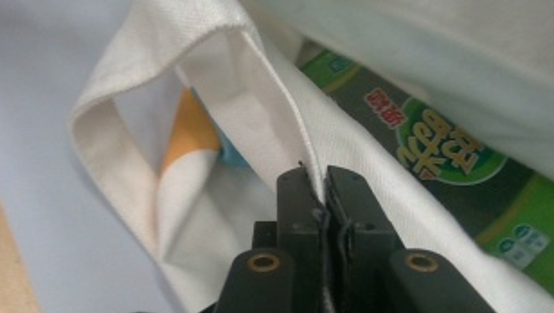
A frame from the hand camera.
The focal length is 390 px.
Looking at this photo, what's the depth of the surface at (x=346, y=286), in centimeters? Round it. Close to 7 centimeters.
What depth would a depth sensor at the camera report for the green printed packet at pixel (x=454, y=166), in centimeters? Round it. Close to 17 centimeters.
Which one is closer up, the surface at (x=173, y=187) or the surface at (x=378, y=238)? Pretty sure it's the surface at (x=378, y=238).
